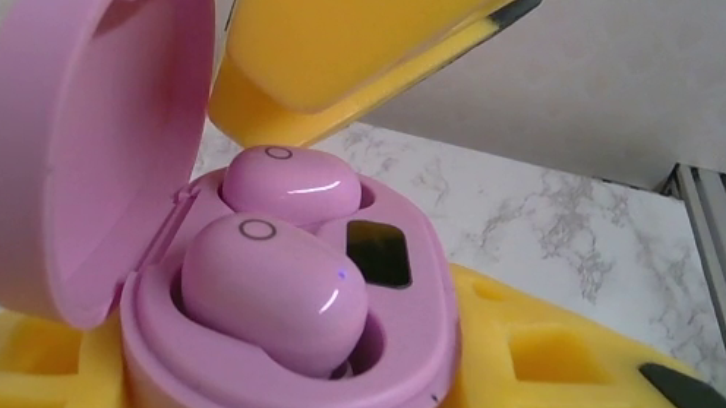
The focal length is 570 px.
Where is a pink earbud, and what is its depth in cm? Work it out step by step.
Position in the image: (264, 282)
Edges: (191, 245), (361, 333)
Apparent size = sqrt((361 - 191)^2 + (333 - 245)^2) = 191 px
Physical size ≈ 2.0 cm
Distance from the camera = focal length * physical size / apparent size = 570 * 2.0 / 191 = 6.0 cm
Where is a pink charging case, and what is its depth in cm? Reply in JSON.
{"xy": [84, 209], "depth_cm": 6.9}
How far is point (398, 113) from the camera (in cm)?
75.3
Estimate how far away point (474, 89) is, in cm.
69.7
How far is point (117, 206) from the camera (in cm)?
8.0
